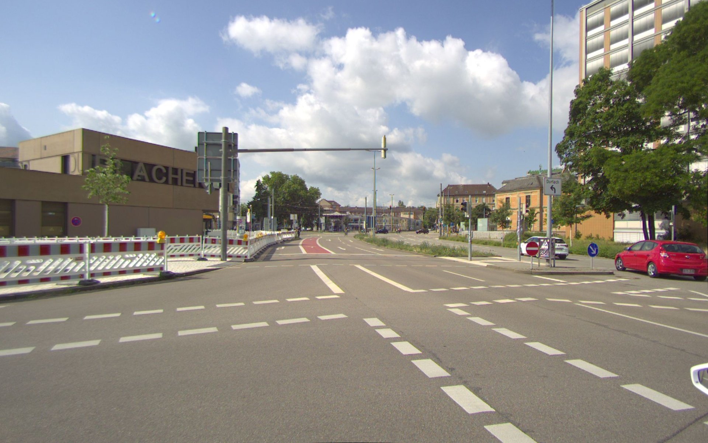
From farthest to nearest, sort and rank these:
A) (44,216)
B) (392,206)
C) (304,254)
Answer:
(392,206), (44,216), (304,254)

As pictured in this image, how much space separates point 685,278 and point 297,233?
150 ft

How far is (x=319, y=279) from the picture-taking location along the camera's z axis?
34.3 ft

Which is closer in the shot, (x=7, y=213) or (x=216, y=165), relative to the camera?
(x=216, y=165)

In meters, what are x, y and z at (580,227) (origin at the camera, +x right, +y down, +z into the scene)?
(30.76, 0.39, 49.81)

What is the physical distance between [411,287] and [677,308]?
18.4ft

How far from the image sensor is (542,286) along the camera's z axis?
33.1 ft

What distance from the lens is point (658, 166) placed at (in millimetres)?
27591

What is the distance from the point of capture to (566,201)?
3112 centimetres

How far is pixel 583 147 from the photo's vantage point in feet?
109

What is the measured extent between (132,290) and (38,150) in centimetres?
2556

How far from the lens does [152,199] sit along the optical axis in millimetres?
27762

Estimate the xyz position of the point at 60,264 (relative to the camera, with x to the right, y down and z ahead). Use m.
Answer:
(-9.95, 1.28, 12.19)

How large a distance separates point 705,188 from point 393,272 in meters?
28.0

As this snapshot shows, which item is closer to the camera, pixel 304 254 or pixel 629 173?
pixel 304 254

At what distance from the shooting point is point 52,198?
22.1 metres

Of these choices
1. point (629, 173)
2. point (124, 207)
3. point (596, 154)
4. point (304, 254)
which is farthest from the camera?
point (596, 154)

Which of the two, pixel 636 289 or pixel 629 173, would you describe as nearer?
pixel 636 289

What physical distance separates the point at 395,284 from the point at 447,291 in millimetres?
1439

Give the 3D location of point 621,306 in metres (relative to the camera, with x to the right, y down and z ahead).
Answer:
(5.52, 1.65, 7.56)

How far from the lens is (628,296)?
29.1ft

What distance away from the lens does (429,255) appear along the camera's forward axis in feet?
71.8

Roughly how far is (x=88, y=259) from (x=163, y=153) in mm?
18497
